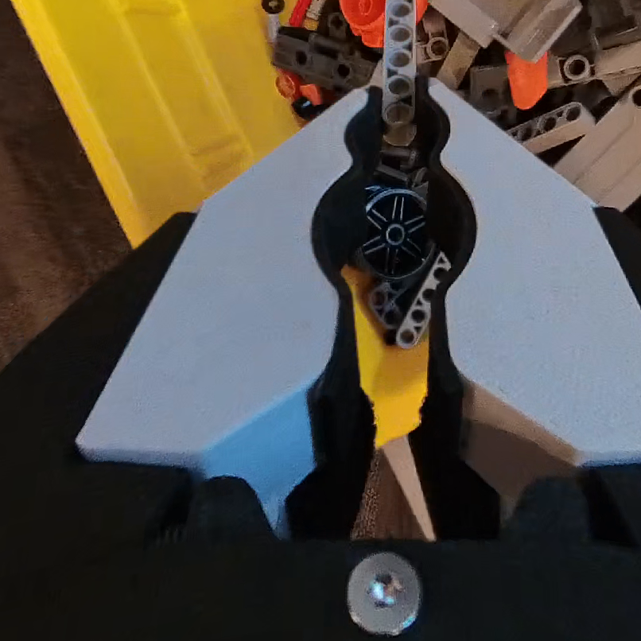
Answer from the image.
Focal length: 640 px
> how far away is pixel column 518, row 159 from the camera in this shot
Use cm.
about 10.0 centimetres
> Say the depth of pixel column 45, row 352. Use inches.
about 3.3 inches
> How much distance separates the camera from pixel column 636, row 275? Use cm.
about 8.1 centimetres
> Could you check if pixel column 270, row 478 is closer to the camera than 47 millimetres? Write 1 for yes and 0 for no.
0
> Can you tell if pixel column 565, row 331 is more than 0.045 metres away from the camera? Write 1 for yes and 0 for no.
1
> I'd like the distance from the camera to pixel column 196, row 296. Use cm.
about 8.7 centimetres
